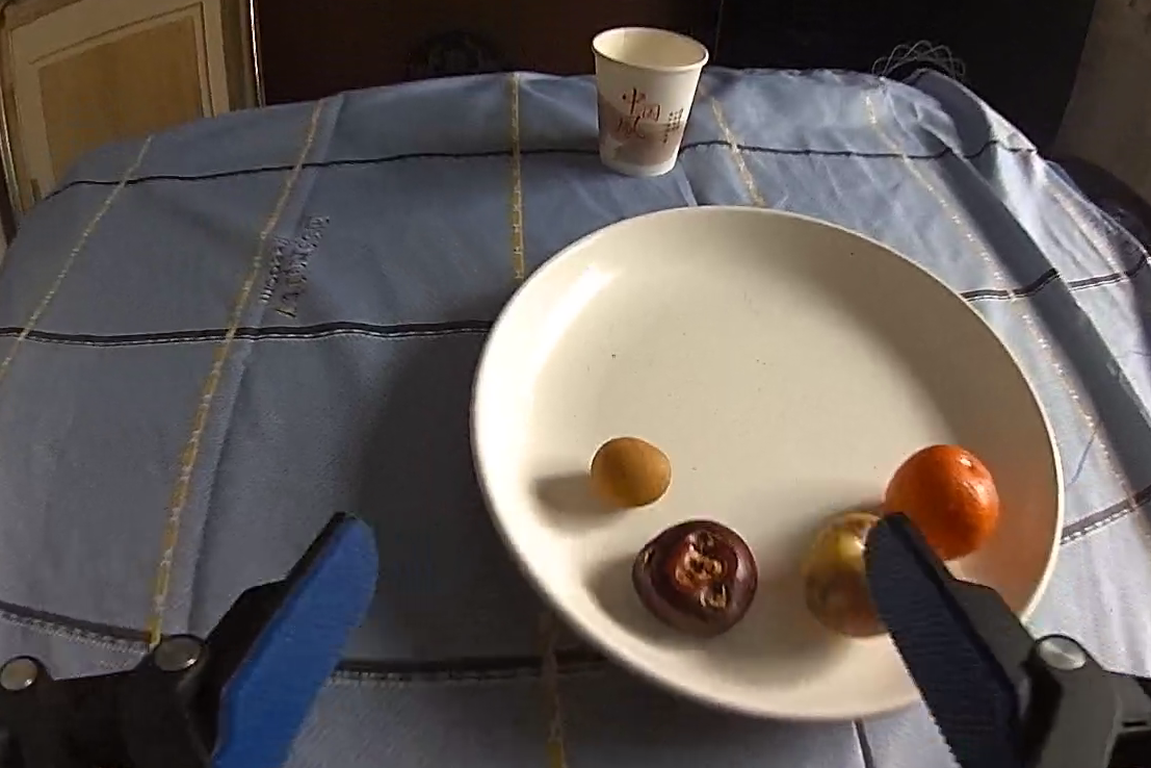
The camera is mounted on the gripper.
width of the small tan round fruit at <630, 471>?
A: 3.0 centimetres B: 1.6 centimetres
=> A: 3.0 centimetres
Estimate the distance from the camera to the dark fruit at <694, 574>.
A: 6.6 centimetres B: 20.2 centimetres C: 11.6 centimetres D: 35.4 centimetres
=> B: 20.2 centimetres
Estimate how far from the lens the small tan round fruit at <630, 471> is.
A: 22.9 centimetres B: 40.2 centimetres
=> A: 22.9 centimetres
